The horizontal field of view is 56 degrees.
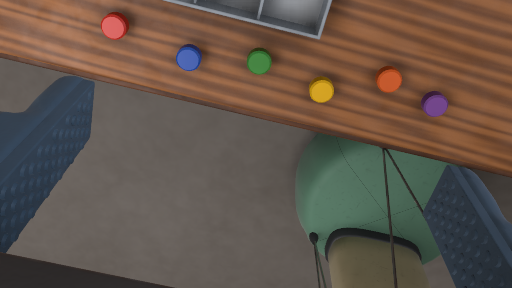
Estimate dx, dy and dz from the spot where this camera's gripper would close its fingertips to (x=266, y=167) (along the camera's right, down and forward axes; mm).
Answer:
(31, 77, 1462)

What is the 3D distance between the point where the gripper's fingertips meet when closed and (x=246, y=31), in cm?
56.1

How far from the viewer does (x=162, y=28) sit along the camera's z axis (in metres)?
0.691

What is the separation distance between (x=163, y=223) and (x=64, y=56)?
3.642ft

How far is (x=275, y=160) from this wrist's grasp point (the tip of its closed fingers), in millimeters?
1450

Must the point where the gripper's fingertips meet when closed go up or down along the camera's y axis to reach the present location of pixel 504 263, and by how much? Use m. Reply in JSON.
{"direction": "down", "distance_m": 0.026}

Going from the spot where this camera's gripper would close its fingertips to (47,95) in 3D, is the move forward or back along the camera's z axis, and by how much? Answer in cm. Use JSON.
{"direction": "back", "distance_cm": 2.5}

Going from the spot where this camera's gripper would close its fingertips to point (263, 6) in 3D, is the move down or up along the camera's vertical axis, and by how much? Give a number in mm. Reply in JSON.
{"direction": "up", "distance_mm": 192}

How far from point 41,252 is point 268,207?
0.891 metres

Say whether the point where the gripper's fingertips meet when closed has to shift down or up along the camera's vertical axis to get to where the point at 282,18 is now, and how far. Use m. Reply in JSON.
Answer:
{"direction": "up", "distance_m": 0.177}

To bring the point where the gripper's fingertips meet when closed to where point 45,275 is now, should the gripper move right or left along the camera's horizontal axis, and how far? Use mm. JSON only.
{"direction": "left", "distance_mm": 31}

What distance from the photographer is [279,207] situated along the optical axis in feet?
5.550

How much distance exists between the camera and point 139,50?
0.708 metres

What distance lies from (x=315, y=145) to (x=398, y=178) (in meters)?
0.263

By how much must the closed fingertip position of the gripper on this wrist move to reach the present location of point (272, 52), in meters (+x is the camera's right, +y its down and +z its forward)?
(0.020, -0.136, 0.550)

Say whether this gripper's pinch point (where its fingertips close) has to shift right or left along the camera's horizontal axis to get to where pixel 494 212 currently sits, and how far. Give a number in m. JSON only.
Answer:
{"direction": "right", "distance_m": 0.061}

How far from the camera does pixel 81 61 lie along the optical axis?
71.9 cm

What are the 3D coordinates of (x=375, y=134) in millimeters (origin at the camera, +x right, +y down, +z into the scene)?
(189, -15, 760)

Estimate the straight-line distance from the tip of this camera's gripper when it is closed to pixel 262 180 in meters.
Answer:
1.493

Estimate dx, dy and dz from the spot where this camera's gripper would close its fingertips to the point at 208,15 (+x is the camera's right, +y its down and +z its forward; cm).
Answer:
(-7.1, -18.4, 52.7)
